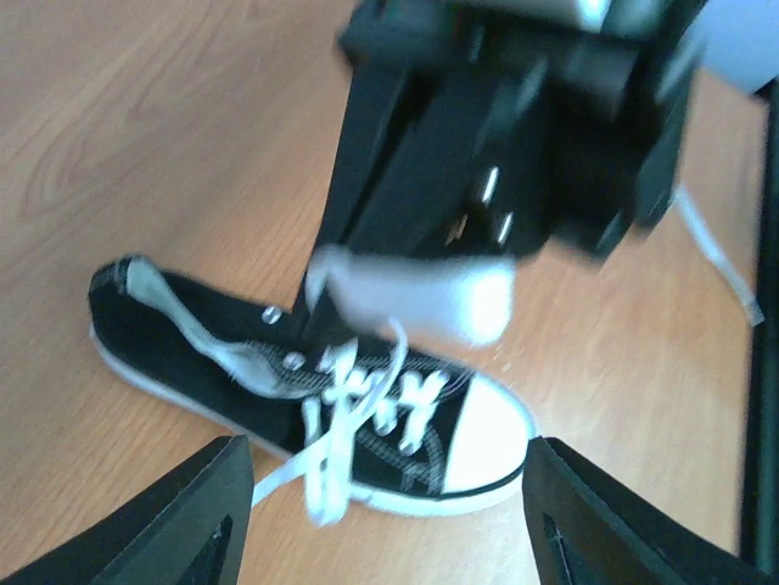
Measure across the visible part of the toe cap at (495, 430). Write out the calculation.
Physical size ~ 5.7 cm
Edge pixels: (476, 488), (509, 391)
Size in the image = sqrt((509 - 476)**2 + (488 - 391)**2) = 102 px
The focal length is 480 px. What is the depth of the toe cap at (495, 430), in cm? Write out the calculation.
Distance = focal length * physical size / size in the image = 480 * 5.7 / 102 = 26.8 cm
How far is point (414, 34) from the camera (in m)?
0.125
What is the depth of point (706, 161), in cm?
50.4
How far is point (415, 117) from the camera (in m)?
0.133
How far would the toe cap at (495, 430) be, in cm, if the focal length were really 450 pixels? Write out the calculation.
Distance = focal length * physical size / size in the image = 450 * 5.7 / 102 = 25.1 cm
